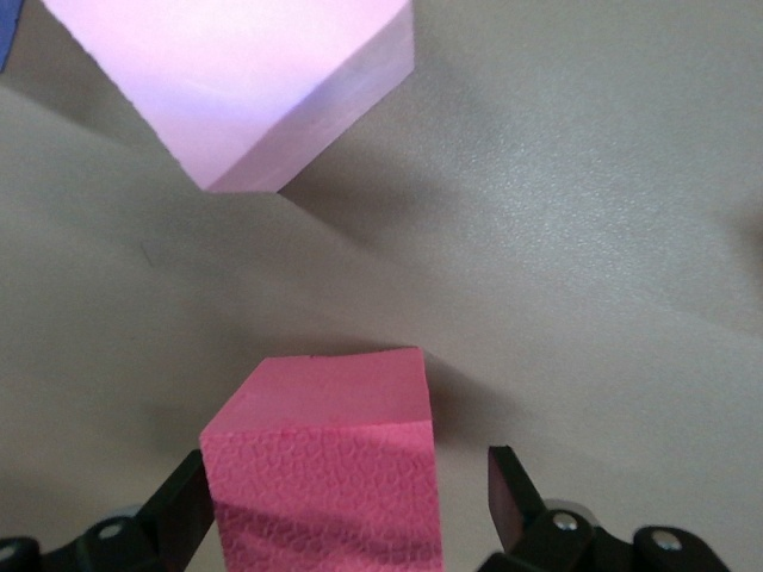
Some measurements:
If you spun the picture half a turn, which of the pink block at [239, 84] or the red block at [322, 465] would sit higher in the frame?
the red block

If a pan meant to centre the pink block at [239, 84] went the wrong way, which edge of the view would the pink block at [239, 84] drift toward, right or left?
left

